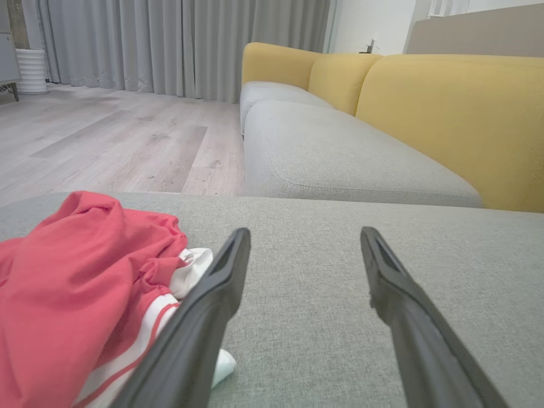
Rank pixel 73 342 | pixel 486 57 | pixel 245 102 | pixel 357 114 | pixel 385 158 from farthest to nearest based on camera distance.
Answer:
pixel 245 102 → pixel 357 114 → pixel 486 57 → pixel 385 158 → pixel 73 342

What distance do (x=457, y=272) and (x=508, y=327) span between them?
6.6 centimetres

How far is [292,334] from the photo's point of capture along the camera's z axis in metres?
0.18

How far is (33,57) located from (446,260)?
10.863 ft

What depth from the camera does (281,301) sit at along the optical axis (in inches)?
8.26

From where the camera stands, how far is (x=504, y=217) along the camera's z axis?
1.357 ft

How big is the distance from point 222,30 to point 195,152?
219.8 cm

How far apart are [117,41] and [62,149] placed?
2242 mm

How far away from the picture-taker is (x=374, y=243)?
9.2 centimetres

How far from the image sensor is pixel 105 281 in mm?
162

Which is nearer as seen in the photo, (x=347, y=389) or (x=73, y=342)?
(x=73, y=342)

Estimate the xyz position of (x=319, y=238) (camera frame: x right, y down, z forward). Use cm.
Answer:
(5.2, 3.8, 29.4)

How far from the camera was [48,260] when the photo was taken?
0.17m

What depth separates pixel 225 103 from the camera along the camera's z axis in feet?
10.89

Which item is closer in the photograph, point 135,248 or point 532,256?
point 135,248

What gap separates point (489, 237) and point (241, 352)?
1.132ft

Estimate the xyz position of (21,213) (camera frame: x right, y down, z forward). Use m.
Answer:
(-0.277, 0.011, 0.330)

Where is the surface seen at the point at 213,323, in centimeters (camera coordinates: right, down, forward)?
(-1.5, 3.1, 7.3)

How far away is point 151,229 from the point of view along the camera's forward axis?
0.23 m

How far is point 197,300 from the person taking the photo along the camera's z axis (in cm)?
7.4

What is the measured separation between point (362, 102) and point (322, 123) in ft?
2.17

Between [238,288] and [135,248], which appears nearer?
[238,288]

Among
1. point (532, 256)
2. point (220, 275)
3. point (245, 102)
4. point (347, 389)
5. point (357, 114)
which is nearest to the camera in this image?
point (220, 275)
